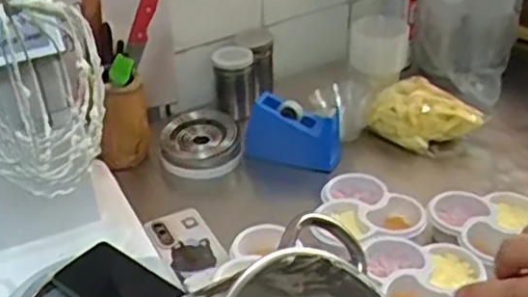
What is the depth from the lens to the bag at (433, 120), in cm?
106.1
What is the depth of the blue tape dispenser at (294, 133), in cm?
100.7
